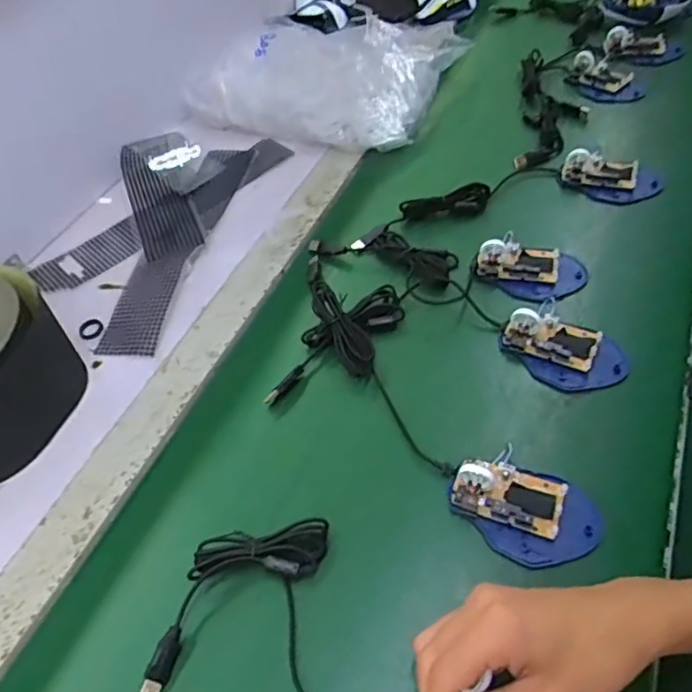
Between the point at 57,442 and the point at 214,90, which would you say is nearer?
the point at 57,442

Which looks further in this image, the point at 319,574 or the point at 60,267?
the point at 60,267

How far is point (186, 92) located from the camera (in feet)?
2.87

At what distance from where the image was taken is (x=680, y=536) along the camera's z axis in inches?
16.94

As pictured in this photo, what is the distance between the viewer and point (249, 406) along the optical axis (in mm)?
544

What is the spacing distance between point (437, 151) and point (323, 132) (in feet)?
0.51

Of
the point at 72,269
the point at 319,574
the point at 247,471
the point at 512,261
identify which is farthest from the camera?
the point at 72,269

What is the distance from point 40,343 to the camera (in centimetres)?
53.6

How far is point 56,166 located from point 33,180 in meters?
0.04

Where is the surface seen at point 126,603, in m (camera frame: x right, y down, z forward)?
(-0.162, 0.190, 0.438)

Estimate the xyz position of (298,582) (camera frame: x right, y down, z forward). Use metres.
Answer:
(-0.035, 0.171, 0.429)

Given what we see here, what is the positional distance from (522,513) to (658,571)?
0.335 feet

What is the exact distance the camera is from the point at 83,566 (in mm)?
460

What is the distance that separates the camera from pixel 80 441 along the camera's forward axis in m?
0.54

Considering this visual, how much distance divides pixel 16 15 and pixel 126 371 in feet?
1.36

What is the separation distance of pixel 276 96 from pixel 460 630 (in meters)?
0.73

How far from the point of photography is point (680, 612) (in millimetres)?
324

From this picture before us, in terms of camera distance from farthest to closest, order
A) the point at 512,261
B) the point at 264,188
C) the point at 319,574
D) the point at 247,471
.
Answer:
the point at 264,188 > the point at 512,261 > the point at 247,471 > the point at 319,574

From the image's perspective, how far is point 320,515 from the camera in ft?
1.52

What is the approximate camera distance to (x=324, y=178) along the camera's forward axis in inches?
30.07

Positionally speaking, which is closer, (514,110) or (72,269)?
(72,269)

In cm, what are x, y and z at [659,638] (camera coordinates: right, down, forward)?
(16.9, 15.8, 32.2)

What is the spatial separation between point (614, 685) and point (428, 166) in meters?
0.60
